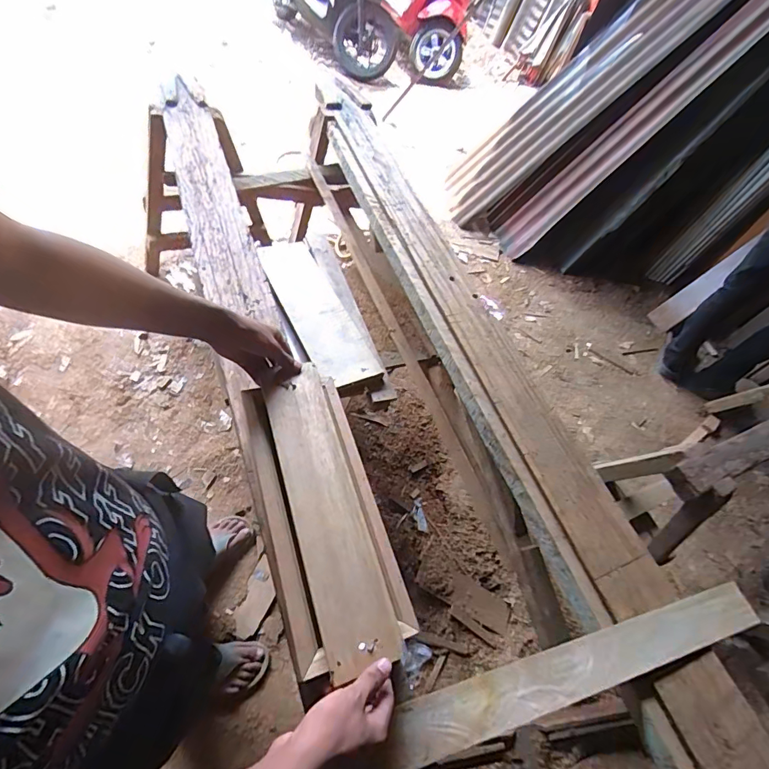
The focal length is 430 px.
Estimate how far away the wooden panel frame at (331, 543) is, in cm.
59.8
